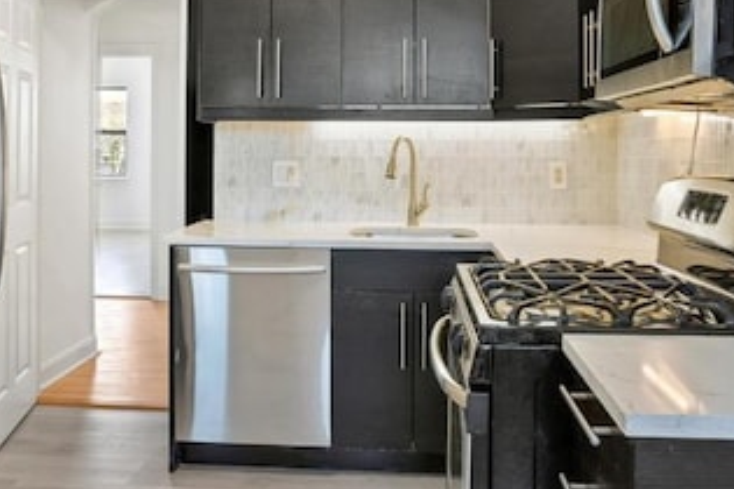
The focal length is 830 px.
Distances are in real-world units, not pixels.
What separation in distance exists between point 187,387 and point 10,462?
0.81 metres

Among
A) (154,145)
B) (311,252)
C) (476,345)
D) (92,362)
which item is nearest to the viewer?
(476,345)

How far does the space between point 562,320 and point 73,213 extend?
3.44 m

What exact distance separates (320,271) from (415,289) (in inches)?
14.7

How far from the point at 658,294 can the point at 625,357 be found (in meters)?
0.54

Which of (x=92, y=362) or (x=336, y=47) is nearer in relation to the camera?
(x=336, y=47)

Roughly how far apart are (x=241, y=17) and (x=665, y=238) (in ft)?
6.35

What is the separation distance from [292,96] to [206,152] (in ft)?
2.01

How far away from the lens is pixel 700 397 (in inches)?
46.2

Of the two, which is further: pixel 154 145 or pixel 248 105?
pixel 154 145

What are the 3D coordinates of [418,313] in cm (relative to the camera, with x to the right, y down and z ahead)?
(19, 26, 323)

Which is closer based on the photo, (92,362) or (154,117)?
(92,362)

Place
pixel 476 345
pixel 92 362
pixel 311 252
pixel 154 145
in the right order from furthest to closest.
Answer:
pixel 154 145, pixel 92 362, pixel 311 252, pixel 476 345

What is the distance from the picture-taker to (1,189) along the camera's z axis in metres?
2.19

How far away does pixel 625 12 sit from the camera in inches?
77.5

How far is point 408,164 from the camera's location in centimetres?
366

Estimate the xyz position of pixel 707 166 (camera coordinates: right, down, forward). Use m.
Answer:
(0.97, -0.23, 2.39)

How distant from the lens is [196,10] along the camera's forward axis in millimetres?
3684

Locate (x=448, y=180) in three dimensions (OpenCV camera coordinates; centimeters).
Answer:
(36, -29, 365)

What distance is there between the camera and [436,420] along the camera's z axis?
3291 mm

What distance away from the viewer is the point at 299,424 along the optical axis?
331 cm

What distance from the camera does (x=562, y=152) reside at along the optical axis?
3.60 metres

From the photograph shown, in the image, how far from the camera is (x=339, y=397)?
3299 millimetres
